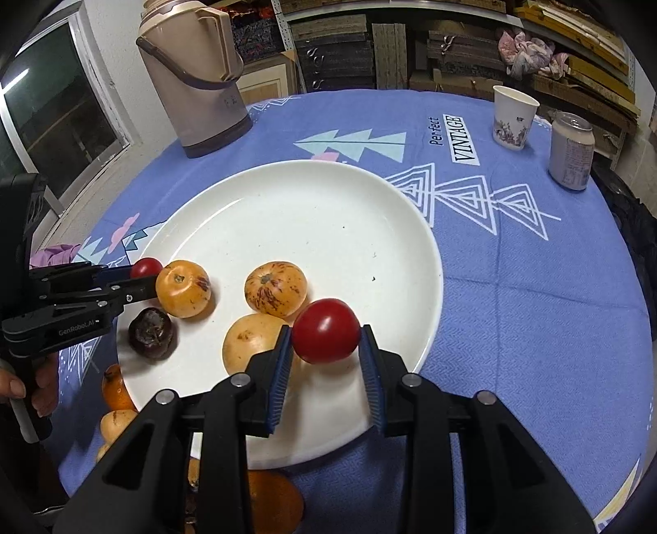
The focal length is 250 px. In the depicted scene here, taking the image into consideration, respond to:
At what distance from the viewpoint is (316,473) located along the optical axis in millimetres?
111

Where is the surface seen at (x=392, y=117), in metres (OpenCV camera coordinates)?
(0.110, -0.249, 0.346)

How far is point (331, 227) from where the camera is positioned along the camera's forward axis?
0.210 meters

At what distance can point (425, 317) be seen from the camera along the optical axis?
12.7cm

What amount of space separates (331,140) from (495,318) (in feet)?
1.001

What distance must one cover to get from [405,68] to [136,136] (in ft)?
4.784

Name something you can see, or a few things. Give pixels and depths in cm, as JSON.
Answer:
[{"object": "beige thermos jug", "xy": [196, 77], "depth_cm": 27.9}, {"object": "white paper cup", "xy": [513, 117], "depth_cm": 21.6}, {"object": "blue patterned cloth", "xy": [533, 307], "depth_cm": 13.8}, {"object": "pale yellow round fruit", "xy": [250, 342], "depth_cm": 12.2}, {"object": "dark brown wrinkled fruit", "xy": [153, 332], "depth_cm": 15.4}]

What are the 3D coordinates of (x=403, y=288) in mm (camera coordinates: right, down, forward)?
(51, 12, 155)

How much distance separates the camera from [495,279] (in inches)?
6.24

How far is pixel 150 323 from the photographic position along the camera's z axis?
0.157m

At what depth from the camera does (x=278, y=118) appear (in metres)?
0.429

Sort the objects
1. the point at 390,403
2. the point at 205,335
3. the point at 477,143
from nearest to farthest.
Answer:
the point at 390,403
the point at 205,335
the point at 477,143

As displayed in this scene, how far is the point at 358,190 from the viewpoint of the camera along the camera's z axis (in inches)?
8.16

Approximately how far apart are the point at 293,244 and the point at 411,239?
95 millimetres

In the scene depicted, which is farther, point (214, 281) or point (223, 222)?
point (223, 222)

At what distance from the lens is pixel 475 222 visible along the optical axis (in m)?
0.193

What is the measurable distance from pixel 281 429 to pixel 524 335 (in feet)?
0.553

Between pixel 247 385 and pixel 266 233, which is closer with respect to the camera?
pixel 247 385
